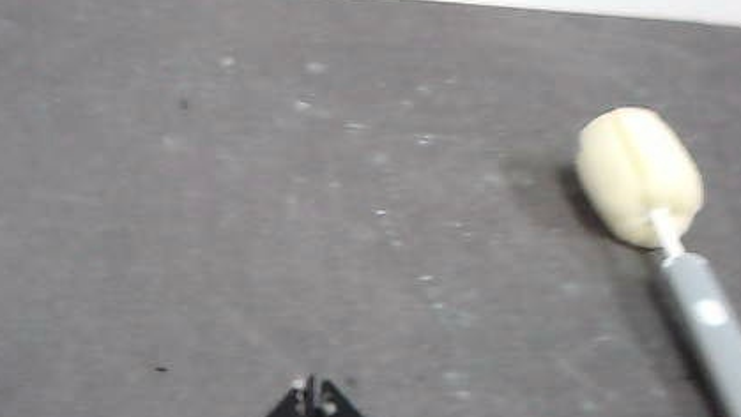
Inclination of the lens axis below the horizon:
30°
